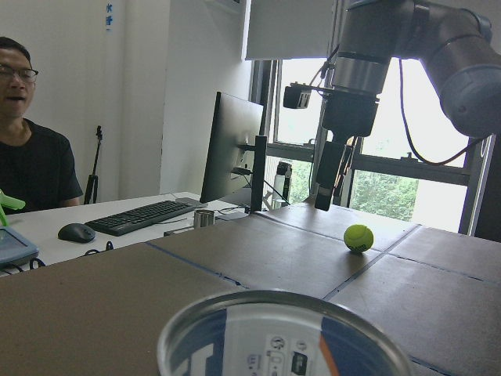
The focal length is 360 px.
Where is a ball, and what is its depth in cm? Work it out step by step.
Position in the image: (358, 236)
Edges: (348, 248), (368, 228)
Span in pixels = sqrt((368 - 348)^2 + (248 - 228)^2) = 28 px
True span ≈ 6.5 cm
Distance = focal length * true span / span in pixels = 360 * 6.5 / 28 = 83.6 cm
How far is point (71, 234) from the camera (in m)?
1.027
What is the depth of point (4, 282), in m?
0.554
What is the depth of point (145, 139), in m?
2.476
